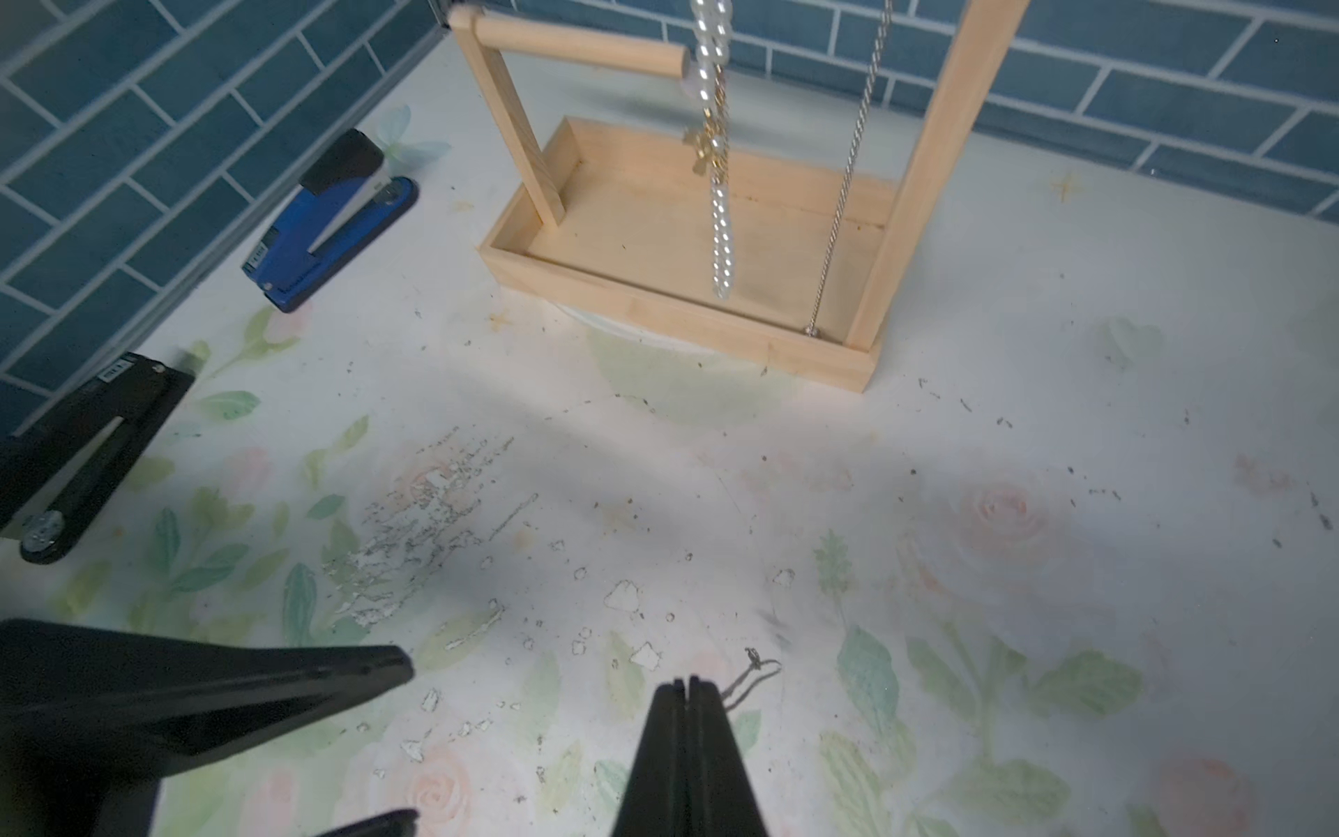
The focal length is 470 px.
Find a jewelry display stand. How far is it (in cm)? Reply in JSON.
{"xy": [597, 239], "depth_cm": 40.4}
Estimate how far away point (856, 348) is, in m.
0.304
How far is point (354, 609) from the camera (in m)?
0.305
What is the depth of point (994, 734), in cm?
24.9
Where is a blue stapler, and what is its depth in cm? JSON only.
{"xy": [351, 199], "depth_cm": 40.8}
